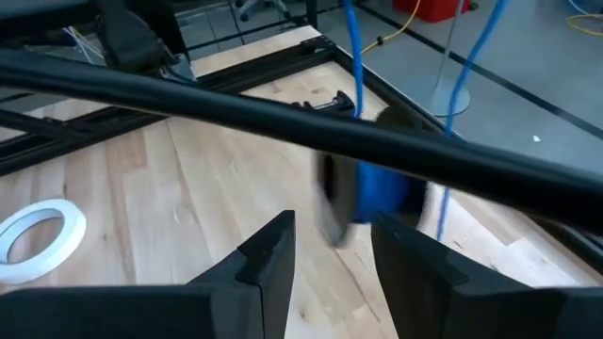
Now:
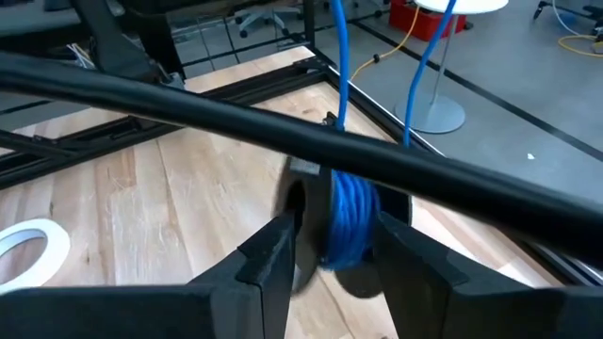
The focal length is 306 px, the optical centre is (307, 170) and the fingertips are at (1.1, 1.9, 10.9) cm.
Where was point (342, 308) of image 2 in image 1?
[358, 280]
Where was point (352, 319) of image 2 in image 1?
[369, 291]
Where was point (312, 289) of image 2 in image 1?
[329, 262]
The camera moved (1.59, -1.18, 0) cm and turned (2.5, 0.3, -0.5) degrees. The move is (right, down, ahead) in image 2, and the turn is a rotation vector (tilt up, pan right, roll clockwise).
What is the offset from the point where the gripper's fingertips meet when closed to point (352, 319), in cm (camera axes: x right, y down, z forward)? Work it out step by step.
Same point in image 1: (369, 291)
Lens distortion: small
With the camera's turn undone = (369, 291) rotated by (-2.5, -0.3, 0.5) degrees = (367, 307)
Disparity in x = 367 - 352 = 15 px
Pixels from centre = 367 - 307 = 60 px
Depth = (focal length · move right - pixels from centre · move ahead) / disparity = (306 · 1.59 - 60 · 0) / 15 = (486.54 - 0) / 15 = 486.54 / 15 = 32.4 cm
Right of the camera = (x - centre x) · depth / focal length = (352 - 307) · 32.4 / 306 = 4.8 cm
Down from the camera = (y - centre y) · depth / focal length = (319 - 170) · 32.4 / 306 = 15.8 cm
Offset = (right, down, depth) - fingertips = (4.8, 15.8, 32.4) - (1.1, 1.9, 10.9) = (3.7, 13.9, 21.5) cm
Between the fingers? no
